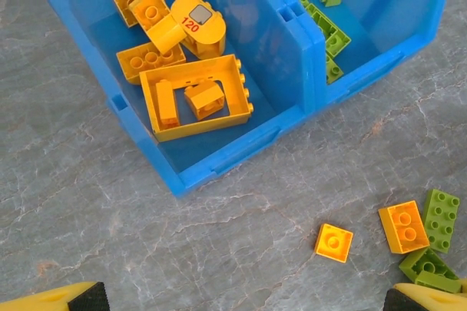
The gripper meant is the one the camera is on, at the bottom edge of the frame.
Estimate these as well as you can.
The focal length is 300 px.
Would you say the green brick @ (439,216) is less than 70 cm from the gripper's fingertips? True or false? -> True.
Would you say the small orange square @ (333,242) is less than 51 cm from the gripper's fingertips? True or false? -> True.
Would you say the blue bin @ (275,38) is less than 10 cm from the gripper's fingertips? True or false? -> False.
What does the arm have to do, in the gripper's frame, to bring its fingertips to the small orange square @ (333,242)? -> Right 9.0 cm / down 11.5 cm / forward 18.5 cm.
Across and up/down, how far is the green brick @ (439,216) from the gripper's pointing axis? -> Right 21.0 cm / down 10.0 cm.
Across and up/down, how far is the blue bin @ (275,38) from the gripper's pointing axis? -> Right 2.4 cm / up 7.3 cm.
